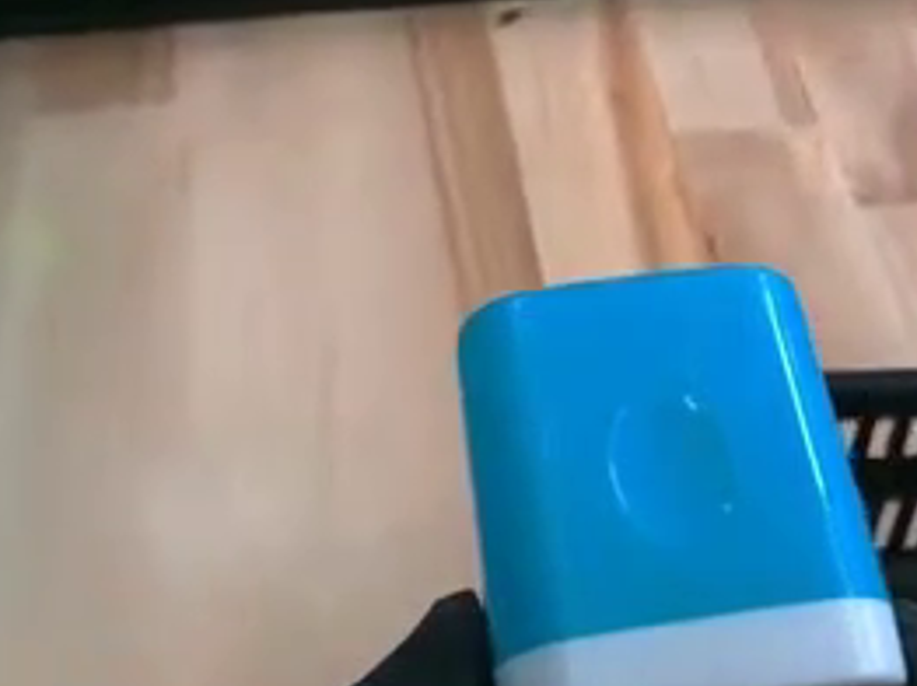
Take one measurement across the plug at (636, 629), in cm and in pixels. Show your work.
Physical span: about 2.9 cm
Edge pixels: (495, 648), (888, 597)
Span in pixels = sqrt((888 - 495)^2 + (648 - 597)^2) = 396 px
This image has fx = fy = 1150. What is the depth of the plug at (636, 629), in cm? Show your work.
Depth = focal length * physical span / span in pixels = 1150 * 2.9 / 396 = 8.4 cm
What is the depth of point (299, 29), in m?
0.336
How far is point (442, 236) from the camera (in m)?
0.293
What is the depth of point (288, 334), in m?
0.274
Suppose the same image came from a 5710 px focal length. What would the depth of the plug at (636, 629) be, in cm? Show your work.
Depth = focal length * physical span / span in pixels = 5710 * 2.9 / 396 = 41.8 cm
